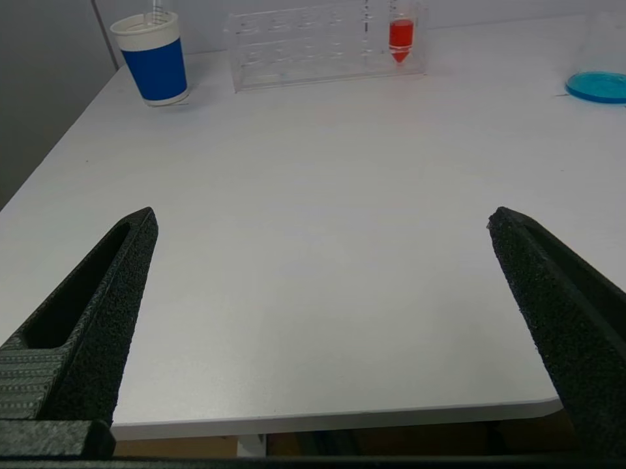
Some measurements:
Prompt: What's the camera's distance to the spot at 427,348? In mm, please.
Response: 241 mm.

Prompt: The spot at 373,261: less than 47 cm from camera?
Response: yes

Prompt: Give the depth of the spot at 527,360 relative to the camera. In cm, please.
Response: Somewhere near 23.2 cm.

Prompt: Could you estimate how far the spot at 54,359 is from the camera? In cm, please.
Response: Maybe 7.0 cm.

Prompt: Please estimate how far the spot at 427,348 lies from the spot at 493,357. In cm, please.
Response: Roughly 3.5 cm.

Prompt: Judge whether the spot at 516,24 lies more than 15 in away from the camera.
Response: yes

